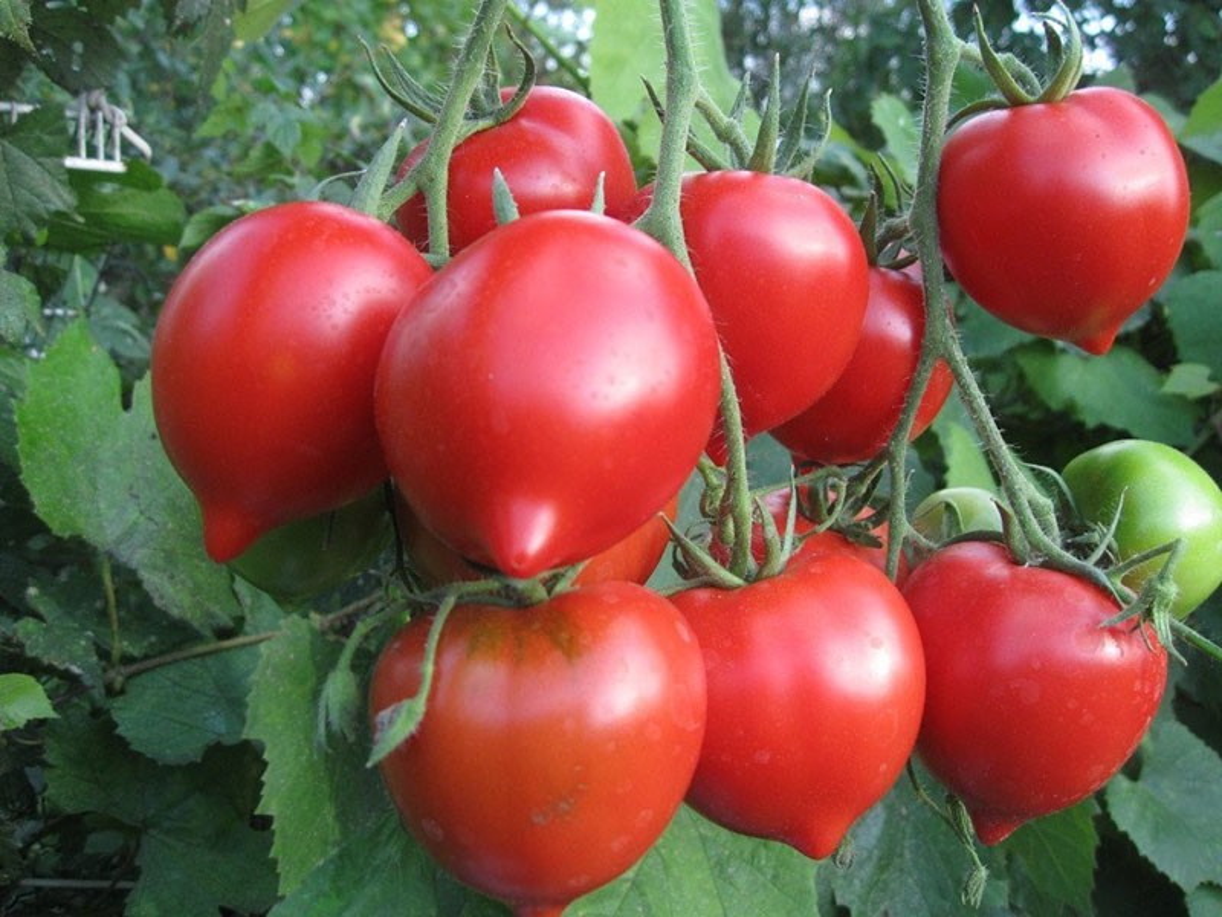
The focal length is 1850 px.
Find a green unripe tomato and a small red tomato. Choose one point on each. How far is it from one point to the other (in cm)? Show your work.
Green unripe tomato: pixel (316, 549), depth ≈ 42.3 cm
Small red tomato: pixel (280, 364), depth ≈ 35.4 cm
Difference across the image ≈ 3.9 cm
Depth difference = 42.3 - 35.4 = 6.9 cm
Straight-line distance = sqrt(difference across the image^2 + depth difference^2) = sqrt(3.9^2 + 6.9^2) = 7.9 cm
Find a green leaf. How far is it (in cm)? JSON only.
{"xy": [115, 480], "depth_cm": 56.2}
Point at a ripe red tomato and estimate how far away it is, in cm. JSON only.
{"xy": [547, 392], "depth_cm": 32.6}
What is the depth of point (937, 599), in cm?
42.6
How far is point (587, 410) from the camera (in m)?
0.33
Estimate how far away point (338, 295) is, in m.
0.36
